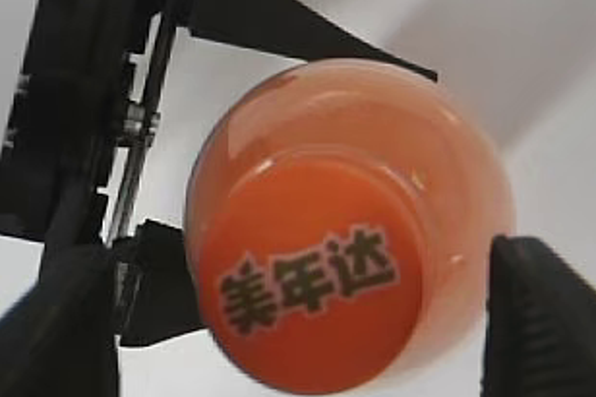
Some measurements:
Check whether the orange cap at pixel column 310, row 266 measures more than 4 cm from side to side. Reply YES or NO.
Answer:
NO
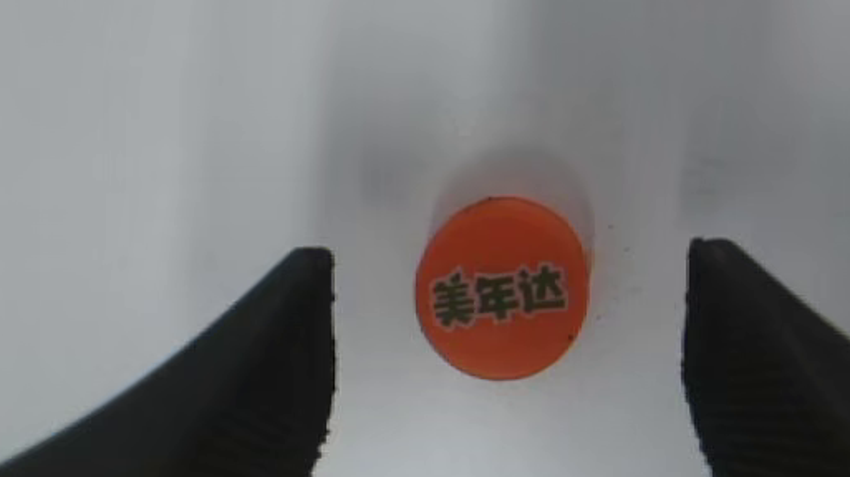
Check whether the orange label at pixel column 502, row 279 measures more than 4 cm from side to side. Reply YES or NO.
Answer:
NO
